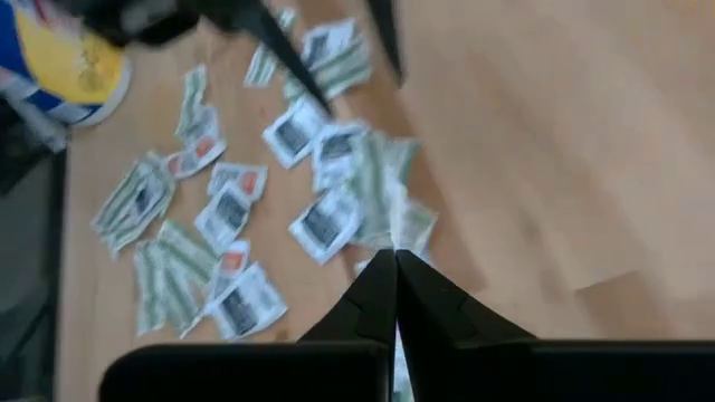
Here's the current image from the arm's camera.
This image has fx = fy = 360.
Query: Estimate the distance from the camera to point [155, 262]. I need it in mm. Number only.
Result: 336
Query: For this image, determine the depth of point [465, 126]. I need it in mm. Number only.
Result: 263
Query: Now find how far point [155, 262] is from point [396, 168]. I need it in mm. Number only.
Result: 242
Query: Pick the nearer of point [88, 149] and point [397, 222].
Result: point [397, 222]
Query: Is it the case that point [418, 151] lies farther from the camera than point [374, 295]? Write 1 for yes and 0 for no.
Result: 1
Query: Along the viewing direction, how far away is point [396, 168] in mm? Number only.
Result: 271
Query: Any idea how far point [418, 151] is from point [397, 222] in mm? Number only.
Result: 60
